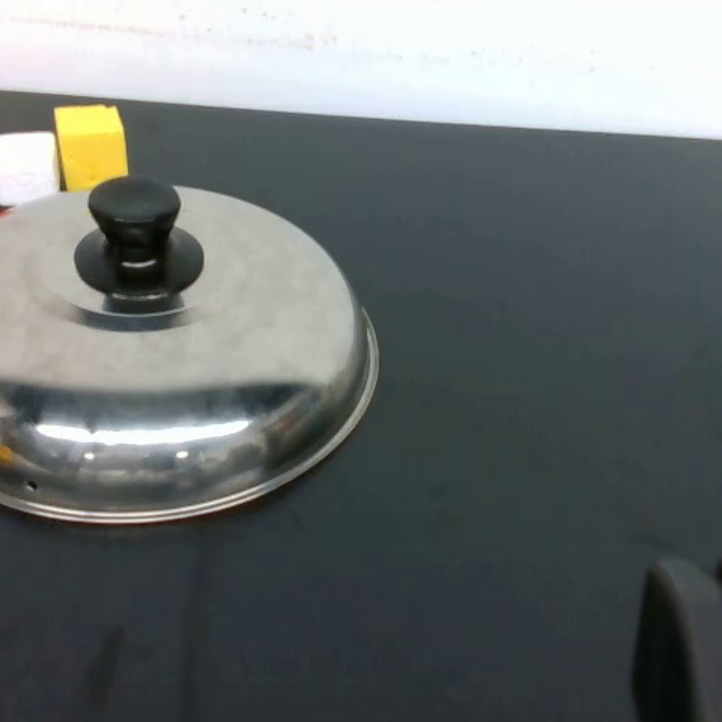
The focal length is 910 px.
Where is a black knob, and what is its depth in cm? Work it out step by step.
Location: (136, 256)
Edge pixels: (139, 178), (139, 297)
Size in the image = 297 - 178 = 119 px
True size ~ 5.2 cm
Distance = focal length * true size / size in the image = 910 * 5.2 / 119 = 39.8 cm
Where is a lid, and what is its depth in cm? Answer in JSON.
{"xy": [136, 369], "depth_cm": 35.6}
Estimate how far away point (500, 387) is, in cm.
42.7
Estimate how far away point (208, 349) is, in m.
0.371
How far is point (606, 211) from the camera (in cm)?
56.8
